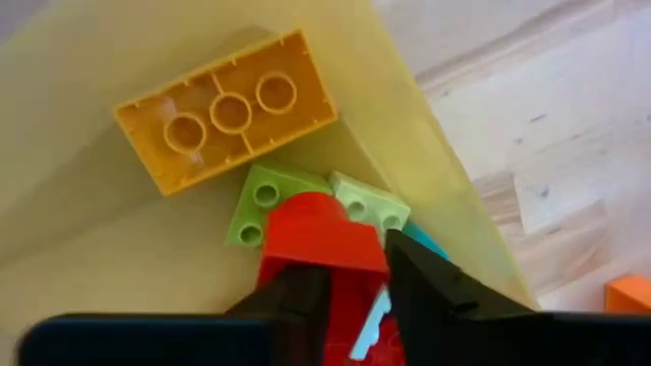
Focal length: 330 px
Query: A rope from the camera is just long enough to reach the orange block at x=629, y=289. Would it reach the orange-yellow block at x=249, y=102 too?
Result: Yes.
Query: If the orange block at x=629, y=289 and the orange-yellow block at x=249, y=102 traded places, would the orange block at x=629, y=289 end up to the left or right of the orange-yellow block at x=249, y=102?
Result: Left.
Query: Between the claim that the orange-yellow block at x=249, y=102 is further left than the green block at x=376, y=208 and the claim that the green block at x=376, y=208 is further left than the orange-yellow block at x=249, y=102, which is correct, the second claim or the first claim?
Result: The first claim.
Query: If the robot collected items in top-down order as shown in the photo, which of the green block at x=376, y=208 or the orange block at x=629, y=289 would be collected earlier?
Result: The green block.
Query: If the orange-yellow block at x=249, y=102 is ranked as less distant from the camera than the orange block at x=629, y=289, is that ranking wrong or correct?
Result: Correct.
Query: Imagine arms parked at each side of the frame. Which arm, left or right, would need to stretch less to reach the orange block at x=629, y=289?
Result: Right.
